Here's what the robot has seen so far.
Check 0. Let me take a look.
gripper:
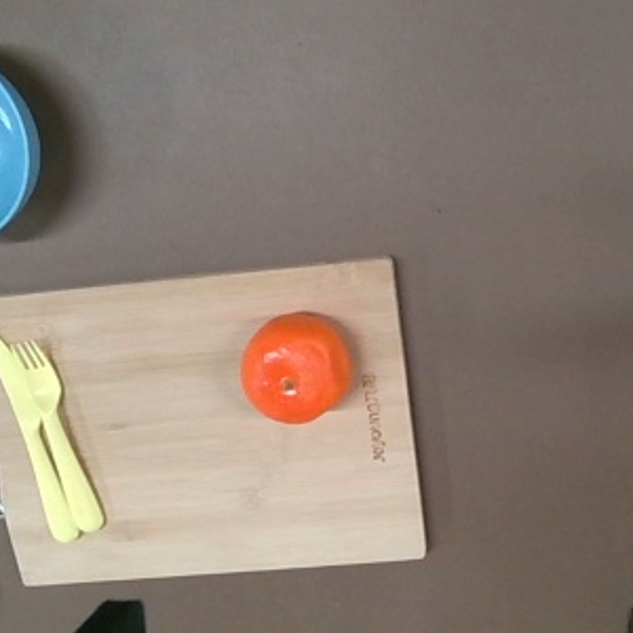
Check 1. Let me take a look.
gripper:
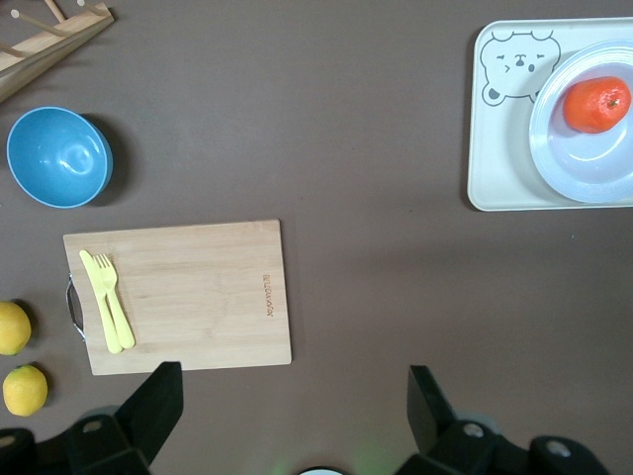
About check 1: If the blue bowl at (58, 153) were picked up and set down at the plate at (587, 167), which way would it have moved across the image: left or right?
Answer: right
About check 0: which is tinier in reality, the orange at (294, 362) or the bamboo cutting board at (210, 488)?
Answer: the orange
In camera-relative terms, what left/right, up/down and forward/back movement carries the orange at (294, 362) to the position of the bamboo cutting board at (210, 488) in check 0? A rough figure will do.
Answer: left by 8cm, then down by 10cm, then forward by 9cm
